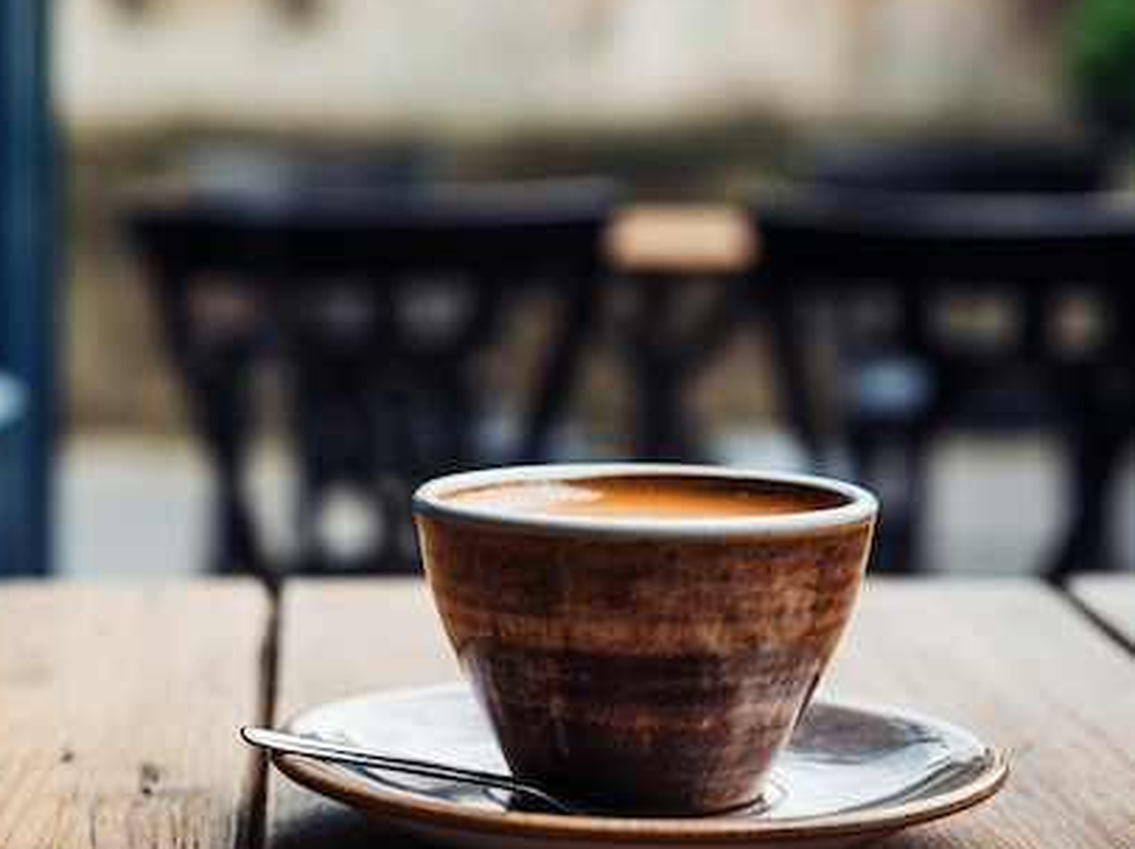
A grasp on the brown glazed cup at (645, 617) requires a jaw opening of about 8.1 cm.
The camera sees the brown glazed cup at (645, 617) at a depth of 71.1 cm.
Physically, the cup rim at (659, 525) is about 9.5 cm in length.
